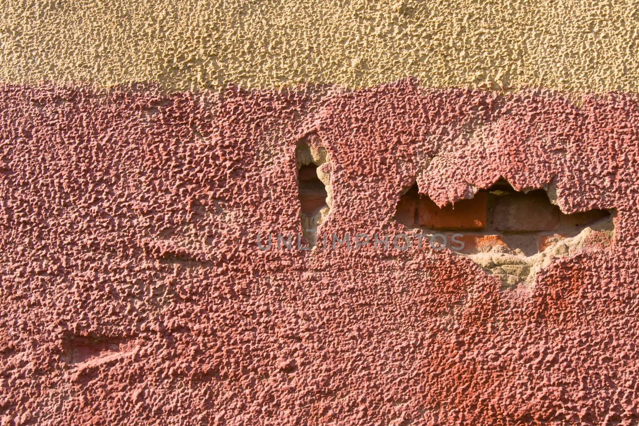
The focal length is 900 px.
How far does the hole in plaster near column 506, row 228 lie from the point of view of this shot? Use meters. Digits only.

1.51

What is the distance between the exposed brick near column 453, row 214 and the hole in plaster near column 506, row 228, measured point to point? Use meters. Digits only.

0.09

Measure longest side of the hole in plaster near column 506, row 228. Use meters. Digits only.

0.36

